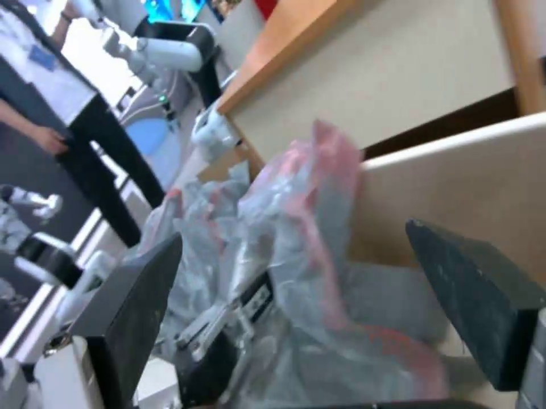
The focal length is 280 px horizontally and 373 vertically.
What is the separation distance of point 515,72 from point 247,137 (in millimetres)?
376

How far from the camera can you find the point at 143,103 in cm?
519.3

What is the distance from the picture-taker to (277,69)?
0.379 meters

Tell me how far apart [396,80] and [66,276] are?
103.71 inches

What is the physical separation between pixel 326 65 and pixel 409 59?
0.328 feet

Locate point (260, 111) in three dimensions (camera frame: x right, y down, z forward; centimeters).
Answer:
(-2.2, -11.9, 46.0)

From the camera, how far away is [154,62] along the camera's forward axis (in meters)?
1.724

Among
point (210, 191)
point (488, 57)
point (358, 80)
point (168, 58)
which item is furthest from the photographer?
point (168, 58)

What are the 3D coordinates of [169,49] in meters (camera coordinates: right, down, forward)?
(-0.664, -0.753, 1.765)

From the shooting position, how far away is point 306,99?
16.32 inches

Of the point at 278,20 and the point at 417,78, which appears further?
the point at 278,20

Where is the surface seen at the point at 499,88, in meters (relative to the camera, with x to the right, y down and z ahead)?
(0.253, -0.100, 0.308)

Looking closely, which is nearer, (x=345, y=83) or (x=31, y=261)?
(x=345, y=83)

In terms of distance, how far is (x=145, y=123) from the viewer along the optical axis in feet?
17.105

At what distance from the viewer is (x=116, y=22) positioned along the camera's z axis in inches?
65.41

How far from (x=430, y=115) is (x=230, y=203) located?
0.746 metres

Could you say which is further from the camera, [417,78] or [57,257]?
[57,257]

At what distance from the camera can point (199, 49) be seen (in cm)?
181.1

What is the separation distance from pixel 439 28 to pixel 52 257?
8.994 feet

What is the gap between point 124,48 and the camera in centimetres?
155.2

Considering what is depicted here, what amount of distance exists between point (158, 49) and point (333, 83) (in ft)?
5.517

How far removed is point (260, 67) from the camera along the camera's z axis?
0.395m

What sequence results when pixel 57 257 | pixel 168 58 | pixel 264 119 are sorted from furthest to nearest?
1. pixel 57 257
2. pixel 168 58
3. pixel 264 119
